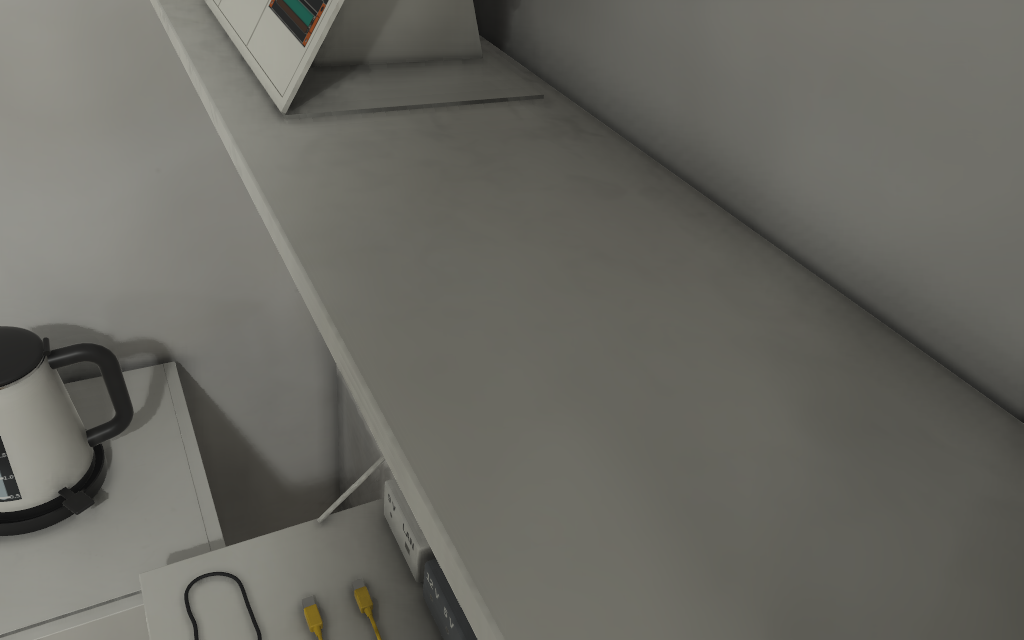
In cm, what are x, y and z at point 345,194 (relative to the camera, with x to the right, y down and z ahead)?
(-9.1, -6.8, 42.1)

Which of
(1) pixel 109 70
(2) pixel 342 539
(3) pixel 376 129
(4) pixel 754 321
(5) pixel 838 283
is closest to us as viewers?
(4) pixel 754 321

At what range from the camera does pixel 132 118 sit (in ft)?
3.39

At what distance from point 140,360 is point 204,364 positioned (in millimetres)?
100

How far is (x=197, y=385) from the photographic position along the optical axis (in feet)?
4.35

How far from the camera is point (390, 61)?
0.59 m

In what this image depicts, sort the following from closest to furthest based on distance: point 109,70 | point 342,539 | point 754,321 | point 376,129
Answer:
1. point 754,321
2. point 376,129
3. point 342,539
4. point 109,70

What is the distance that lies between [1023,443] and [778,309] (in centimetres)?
11.4

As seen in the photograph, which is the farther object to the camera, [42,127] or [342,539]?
[42,127]

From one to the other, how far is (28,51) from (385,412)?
36.05 inches

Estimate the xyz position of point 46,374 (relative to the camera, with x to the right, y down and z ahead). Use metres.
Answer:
(-0.559, 0.065, 0.930)

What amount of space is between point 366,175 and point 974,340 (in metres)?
0.32

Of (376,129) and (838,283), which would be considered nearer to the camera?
(838,283)

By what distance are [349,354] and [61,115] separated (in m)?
0.90

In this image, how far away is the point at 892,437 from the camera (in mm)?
309

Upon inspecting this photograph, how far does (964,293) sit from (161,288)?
1.13 metres

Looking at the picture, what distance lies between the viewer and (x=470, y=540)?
246 mm

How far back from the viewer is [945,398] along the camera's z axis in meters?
0.33

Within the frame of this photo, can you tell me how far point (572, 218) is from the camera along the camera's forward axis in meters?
0.43

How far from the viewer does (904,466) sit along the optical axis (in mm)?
296

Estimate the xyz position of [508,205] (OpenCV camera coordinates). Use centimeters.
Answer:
(-0.2, -6.4, 43.2)

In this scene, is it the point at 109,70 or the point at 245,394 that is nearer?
the point at 109,70

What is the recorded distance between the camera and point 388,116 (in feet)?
1.69
